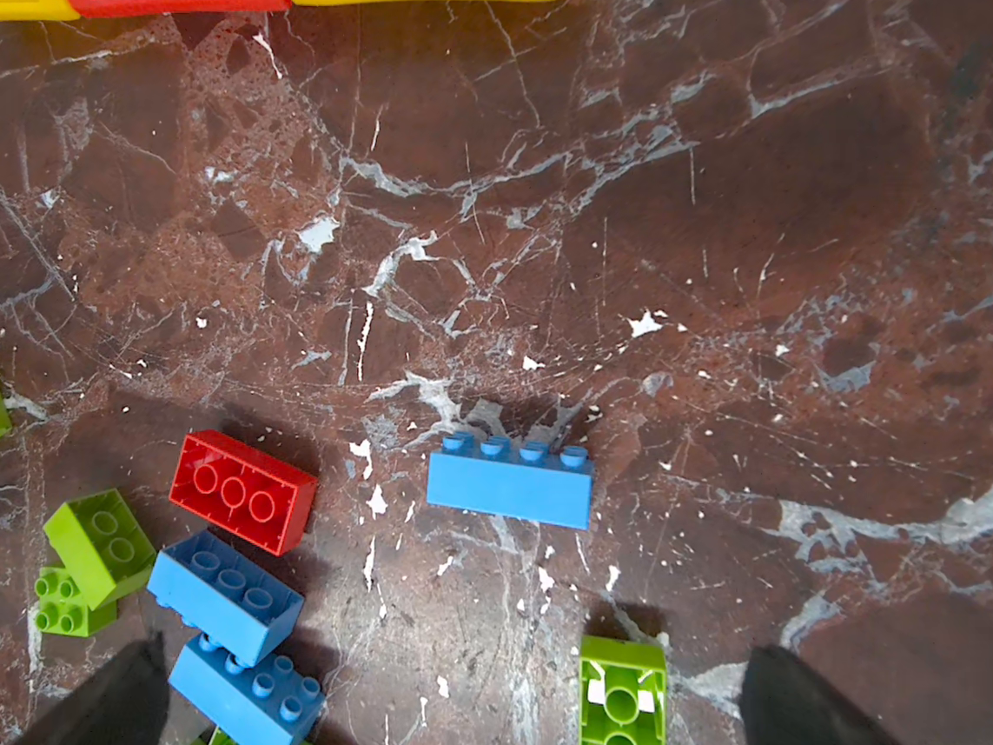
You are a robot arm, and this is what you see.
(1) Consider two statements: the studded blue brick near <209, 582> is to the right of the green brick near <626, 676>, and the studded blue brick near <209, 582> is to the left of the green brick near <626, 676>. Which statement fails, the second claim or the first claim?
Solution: the first claim
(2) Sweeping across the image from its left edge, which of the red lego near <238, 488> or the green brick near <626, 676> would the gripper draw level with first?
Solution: the red lego
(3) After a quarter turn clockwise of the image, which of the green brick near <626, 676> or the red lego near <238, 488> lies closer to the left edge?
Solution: the green brick
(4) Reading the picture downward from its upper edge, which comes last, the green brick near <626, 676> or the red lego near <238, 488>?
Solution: the green brick
